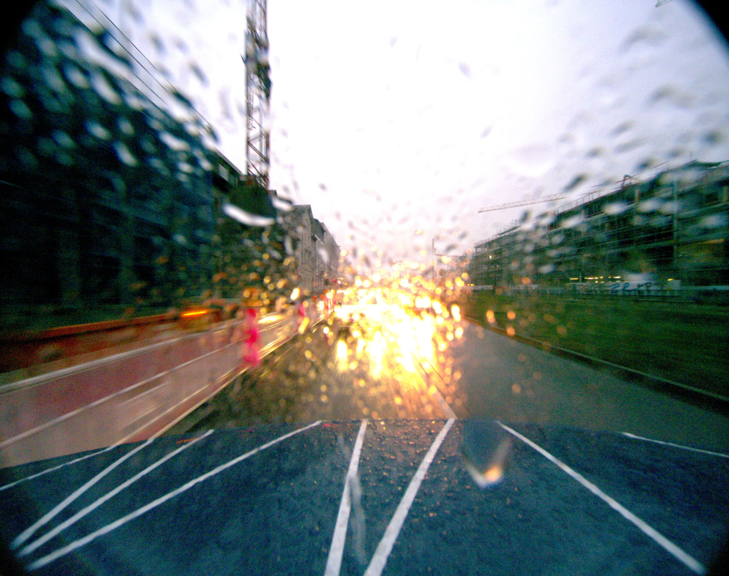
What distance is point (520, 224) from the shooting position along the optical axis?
7512 cm

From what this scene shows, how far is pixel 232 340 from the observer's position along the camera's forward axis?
4.24 metres

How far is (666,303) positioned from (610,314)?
569 inches

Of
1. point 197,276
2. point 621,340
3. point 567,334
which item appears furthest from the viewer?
point 197,276

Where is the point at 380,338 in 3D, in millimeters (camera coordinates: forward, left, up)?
(8479, -473, -1573)

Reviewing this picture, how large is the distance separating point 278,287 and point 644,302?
34.8 meters

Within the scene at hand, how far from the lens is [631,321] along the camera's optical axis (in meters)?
12.4

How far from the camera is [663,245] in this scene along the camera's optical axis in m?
39.2

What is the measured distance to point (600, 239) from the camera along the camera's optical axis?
54.6 meters

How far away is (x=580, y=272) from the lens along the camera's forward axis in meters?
55.4

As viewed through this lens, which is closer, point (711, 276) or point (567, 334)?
point (567, 334)

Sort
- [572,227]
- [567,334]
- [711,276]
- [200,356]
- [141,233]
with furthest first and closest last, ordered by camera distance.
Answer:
1. [572,227]
2. [711,276]
3. [141,233]
4. [567,334]
5. [200,356]

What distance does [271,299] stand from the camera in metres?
10.1

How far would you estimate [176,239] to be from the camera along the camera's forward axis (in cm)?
1083

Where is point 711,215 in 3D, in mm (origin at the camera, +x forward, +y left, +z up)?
(36124, -48839, 10706)

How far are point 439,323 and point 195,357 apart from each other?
9.81m

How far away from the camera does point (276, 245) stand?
1015cm

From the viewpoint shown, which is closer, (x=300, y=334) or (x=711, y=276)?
(x=300, y=334)

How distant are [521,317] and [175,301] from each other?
57.4 feet

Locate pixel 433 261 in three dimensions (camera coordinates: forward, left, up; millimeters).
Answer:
(41360, -10946, 4669)

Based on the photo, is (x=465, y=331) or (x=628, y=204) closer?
(x=465, y=331)

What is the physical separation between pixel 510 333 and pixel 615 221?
222ft

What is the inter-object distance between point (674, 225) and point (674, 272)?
276 inches
